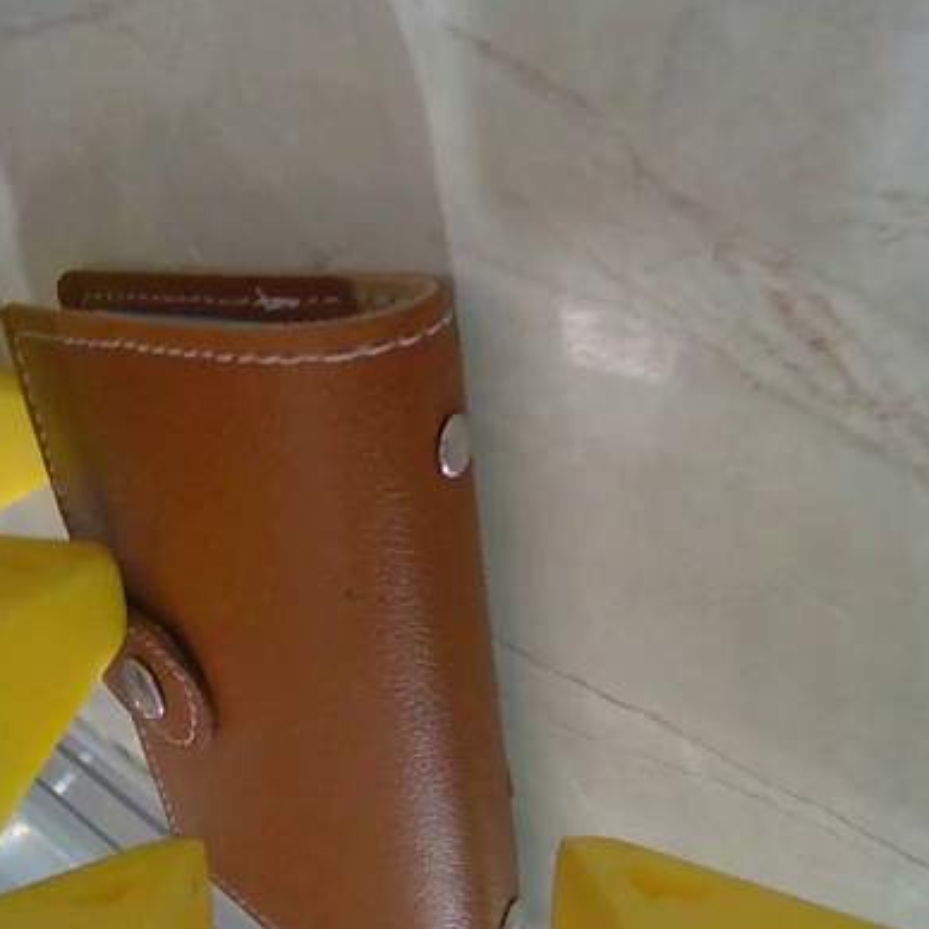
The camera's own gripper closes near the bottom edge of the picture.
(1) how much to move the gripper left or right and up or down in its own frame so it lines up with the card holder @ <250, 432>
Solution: Left: 1.4 cm and up: 3.8 cm
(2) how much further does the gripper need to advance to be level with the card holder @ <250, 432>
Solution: 2.6 cm
